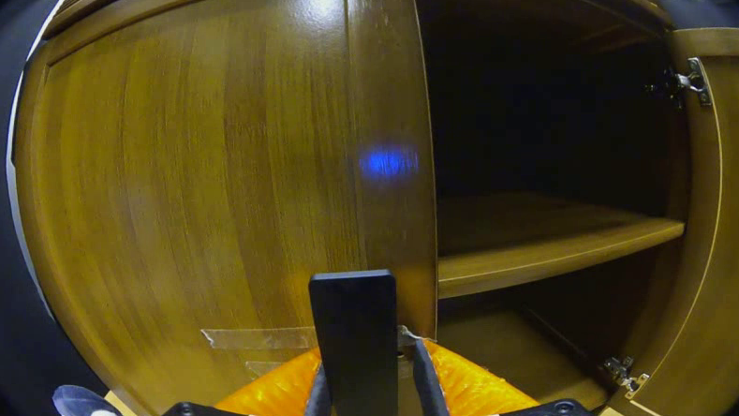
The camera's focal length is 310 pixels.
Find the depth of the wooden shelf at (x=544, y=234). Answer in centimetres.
17.7 cm
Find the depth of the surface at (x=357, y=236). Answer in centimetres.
13.0 cm
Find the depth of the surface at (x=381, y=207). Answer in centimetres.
12.6 cm
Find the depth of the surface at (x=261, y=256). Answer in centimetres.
12.9 cm
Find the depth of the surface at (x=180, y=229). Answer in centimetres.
12.4 cm
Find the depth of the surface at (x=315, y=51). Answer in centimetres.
11.4 cm
